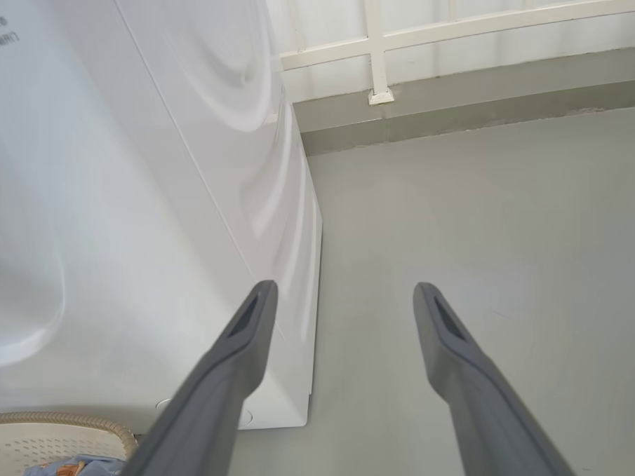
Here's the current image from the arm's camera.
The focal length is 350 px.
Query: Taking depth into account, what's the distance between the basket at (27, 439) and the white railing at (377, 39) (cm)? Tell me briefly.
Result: roughly 99.6cm
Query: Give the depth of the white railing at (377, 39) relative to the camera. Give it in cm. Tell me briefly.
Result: Estimated at 86.1cm.
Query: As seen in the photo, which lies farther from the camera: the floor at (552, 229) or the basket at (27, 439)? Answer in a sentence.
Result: It would be the floor.
